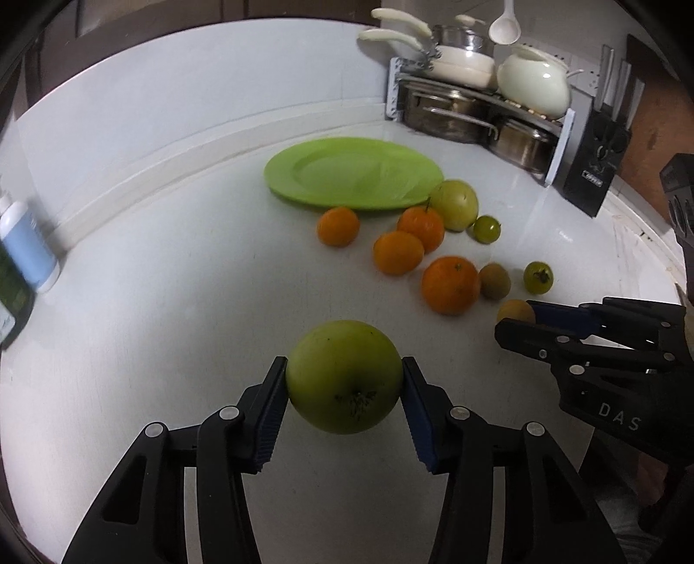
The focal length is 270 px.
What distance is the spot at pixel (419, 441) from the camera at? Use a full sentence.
In this image, the depth of the spot at pixel (419, 441) is roughly 7.4 cm.

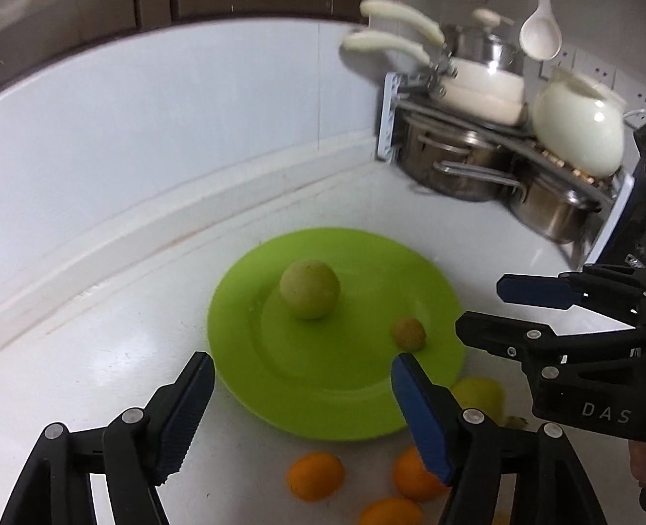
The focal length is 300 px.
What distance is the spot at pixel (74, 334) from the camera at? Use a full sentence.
In this image, the depth of the spot at pixel (74, 334) is roughly 22.3 cm.

